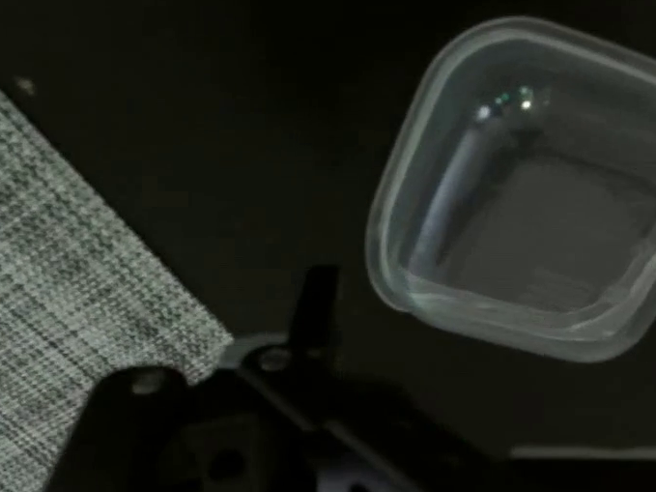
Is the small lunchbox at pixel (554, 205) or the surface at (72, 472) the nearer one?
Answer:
the surface at (72, 472)
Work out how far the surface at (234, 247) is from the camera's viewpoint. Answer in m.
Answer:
0.213 meters
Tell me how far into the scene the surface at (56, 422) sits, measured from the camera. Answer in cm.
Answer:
24.8 centimeters
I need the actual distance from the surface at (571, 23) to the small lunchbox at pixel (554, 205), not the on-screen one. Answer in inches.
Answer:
2.0 inches
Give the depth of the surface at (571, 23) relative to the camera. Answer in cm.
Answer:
17.6 centimeters
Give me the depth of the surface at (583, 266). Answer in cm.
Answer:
21.1 centimeters
